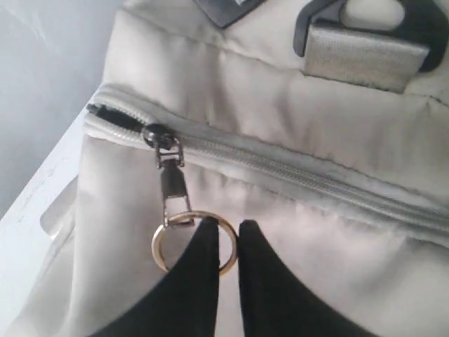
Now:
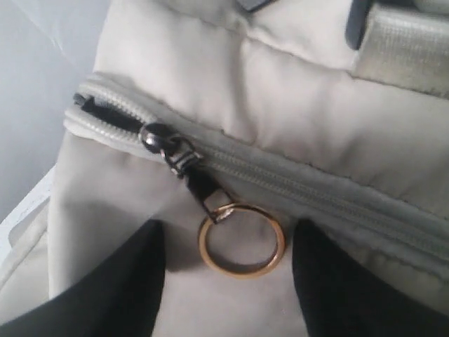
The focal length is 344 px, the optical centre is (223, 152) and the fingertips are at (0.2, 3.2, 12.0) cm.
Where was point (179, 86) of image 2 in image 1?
[171, 90]
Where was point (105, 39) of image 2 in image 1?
[109, 56]
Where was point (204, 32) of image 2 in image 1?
[189, 47]
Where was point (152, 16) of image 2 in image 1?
[147, 37]
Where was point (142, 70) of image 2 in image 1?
[140, 79]
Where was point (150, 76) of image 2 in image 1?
[147, 83]
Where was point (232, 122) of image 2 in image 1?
[215, 116]
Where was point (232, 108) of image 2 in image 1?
[214, 105]
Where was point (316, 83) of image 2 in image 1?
[278, 81]
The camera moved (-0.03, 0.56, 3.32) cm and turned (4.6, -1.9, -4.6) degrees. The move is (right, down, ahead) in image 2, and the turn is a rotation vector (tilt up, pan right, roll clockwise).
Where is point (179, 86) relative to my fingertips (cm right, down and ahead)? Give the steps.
Match in image 1: (171, 90)
Lens distortion: small
Without the rotation = (171, 90) rotated by (-4.6, 1.9, 4.6) degrees = (187, 115)
Shift in y = 115 - 86 = 29 px
Pixels from centre = 115 - 152 = -37 px
Depth = (focal length × move down - pixels from centre × move ahead) / shift = (344 × 0.56 - (-37) × 3.32) / 29 = (192.64 - (-122.84)) / 29 = 315.48 / 29 = 10.9 cm
Right of the camera = (x - centre x) × depth / focal length = (179 - 223) × 10.9 / 344 = -1.4 cm
Down from the camera = (y - centre y) × depth / focal length = (86 - 152) × 10.9 / 344 = -2.1 cm
From the fingertips = (right, down, depth) - fingertips = (-1.4, -2.1, 10.9) - (0.2, 3.2, 12.0) = (-1.6, -5.3, -1.1) cm
Would closing now pinch that exact spot? no
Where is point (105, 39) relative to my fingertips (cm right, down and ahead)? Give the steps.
Match in image 1: (109, 56)
Lens distortion: small
Without the rotation = (109, 56) rotated by (-4.6, 1.9, 4.6) degrees = (130, 78)
Shift in y = 78 - 39 = 39 px
Pixels from centre = 78 - 152 = -74 px
Depth = (focal length × move down - pixels from centre × move ahead) / shift = (344 × 0.56 - (-74) × 3.32) / 39 = (192.64 - (-245.68)) / 39 = 438.32 / 39 = 11.2 cm
Right of the camera = (x - centre x) × depth / focal length = (105 - 223) × 11.2 / 344 = -3.8 cm
Down from the camera = (y - centre y) × depth / focal length = (39 - 152) × 11.2 / 344 = -3.7 cm
From the fingertips = (right, down, depth) - fingertips = (-3.8, -3.7, 11.2) - (0.2, 3.2, 12.0) = (-4.0, -6.9, -0.8) cm
Would closing now pinch that exact spot? no
